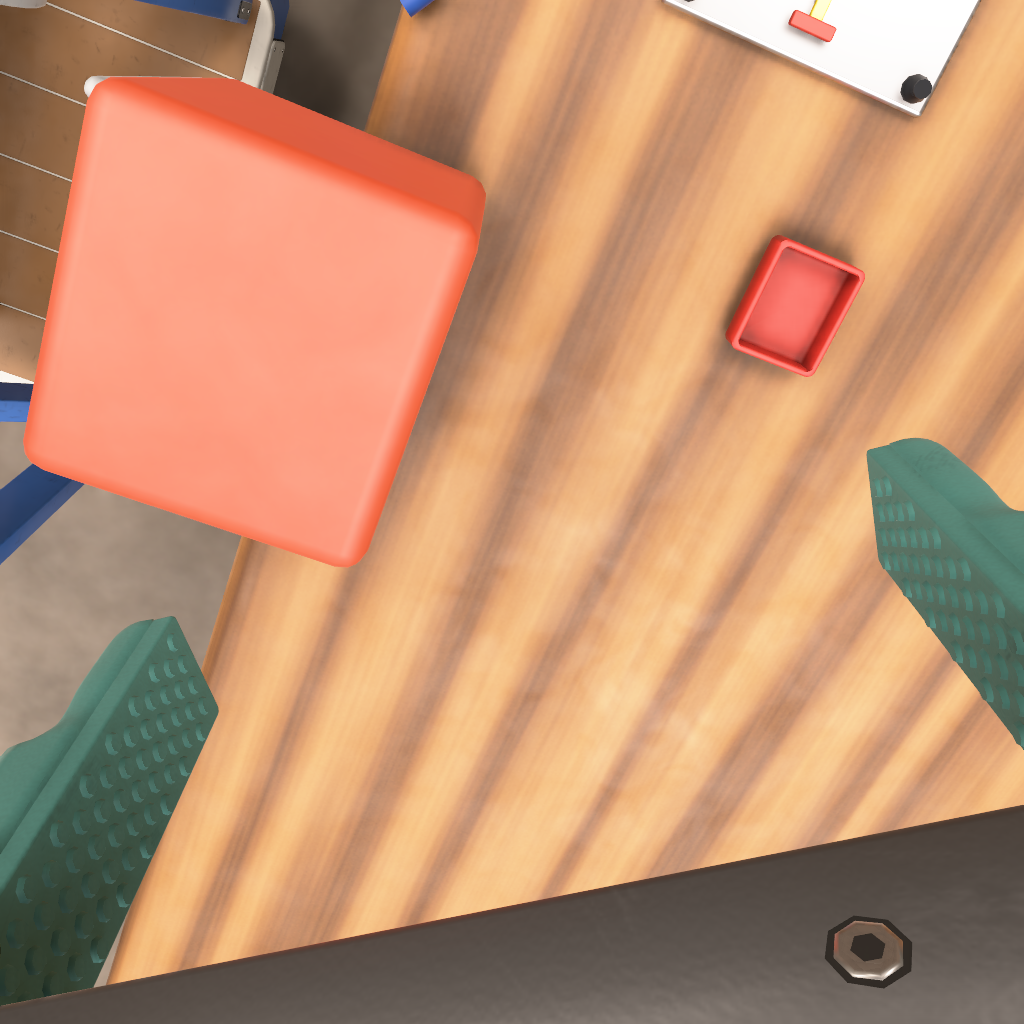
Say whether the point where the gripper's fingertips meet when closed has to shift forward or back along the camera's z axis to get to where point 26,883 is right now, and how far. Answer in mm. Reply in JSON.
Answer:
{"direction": "back", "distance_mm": 48}

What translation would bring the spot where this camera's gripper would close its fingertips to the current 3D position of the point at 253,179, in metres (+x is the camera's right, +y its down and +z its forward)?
(-0.083, -0.117, 0.146)

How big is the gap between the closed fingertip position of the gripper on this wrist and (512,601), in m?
0.384

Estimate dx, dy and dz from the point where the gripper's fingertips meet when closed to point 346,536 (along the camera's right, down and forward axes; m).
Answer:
(-0.063, -0.003, 0.198)

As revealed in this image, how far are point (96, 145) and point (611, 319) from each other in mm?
250

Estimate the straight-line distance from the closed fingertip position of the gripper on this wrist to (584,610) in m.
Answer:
0.389

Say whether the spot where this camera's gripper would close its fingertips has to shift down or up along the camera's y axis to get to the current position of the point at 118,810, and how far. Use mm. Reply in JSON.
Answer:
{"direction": "down", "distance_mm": 27}

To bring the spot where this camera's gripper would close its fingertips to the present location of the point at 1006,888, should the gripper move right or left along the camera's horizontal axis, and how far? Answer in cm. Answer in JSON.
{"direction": "right", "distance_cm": 2.7}

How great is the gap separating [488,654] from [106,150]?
339 mm

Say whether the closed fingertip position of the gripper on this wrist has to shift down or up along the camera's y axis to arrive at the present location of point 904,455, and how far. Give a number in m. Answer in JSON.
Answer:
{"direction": "up", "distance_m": 0.020}

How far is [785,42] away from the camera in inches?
16.25

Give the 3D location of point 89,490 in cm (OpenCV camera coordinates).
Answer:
(-63.6, -3.2, 142.6)

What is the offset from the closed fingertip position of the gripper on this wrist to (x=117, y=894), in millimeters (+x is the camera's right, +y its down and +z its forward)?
(-52, 37, -31)

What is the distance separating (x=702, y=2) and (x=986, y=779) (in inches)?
18.75

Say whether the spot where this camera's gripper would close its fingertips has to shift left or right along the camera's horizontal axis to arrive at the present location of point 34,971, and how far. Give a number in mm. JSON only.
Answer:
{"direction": "left", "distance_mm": 53}

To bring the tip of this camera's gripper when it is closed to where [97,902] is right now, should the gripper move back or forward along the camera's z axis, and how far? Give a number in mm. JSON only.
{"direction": "back", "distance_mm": 35}

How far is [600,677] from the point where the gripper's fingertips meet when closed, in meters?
0.416

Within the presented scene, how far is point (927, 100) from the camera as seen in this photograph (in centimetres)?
42.3

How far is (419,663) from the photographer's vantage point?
551 millimetres

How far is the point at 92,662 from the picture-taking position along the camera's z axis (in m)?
1.553
